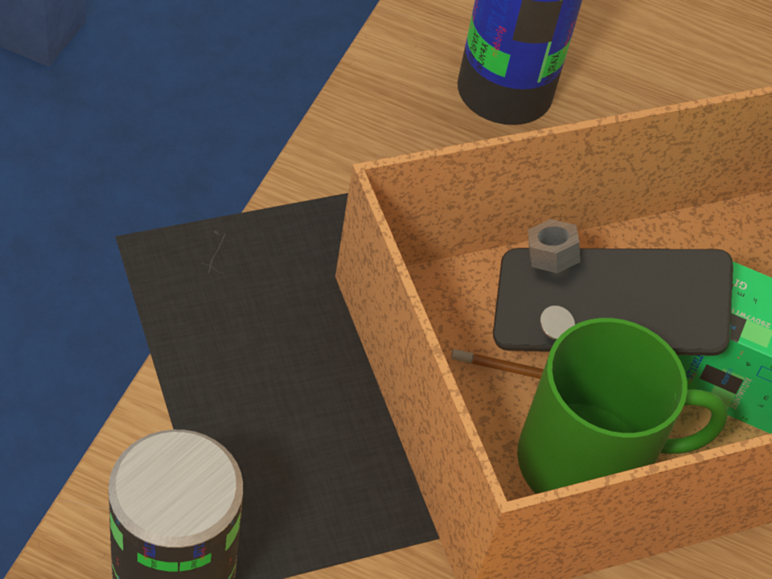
depth of the coin @ (556, 321)
[A] 1035 mm [B] 538 mm
A

depth of the nut @ (554, 246)
[A] 174 mm [B] 574 mm [C] 1043 mm [D] 316 mm
C

depth of the mug @ (609, 396)
[A] 2202 mm [B] 1056 mm
B

depth of the spot at pixel (469, 158)
[A] 344 mm [B] 1049 mm [C] 601 mm
B

depth of the can @ (174, 508)
[A] 3350 mm [B] 1711 mm [C] 874 mm
C

depth of the spot at pixel (388, 211)
[A] 492 mm [B] 2312 mm [C] 5012 mm [D] 1067 mm
D

